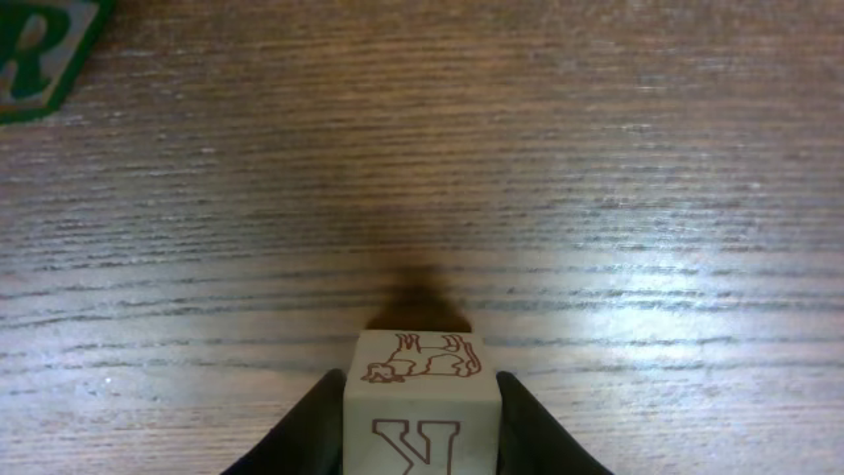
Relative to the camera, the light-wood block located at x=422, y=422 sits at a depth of 78 mm.
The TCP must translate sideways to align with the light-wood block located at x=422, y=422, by 1 mm right.
